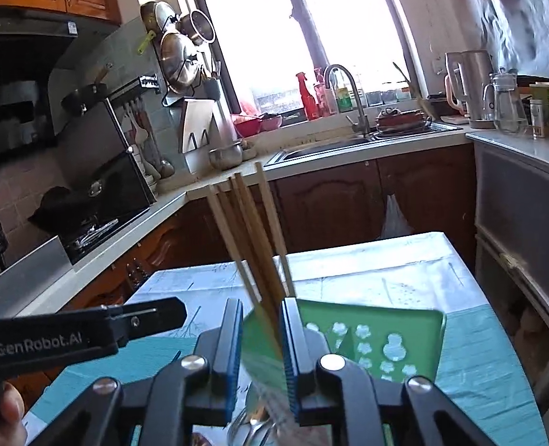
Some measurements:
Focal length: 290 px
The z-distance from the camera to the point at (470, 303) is 287mm.
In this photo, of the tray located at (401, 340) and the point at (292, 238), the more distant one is the point at (292, 238).
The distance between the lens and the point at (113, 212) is 875mm.
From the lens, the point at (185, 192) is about 998mm away.
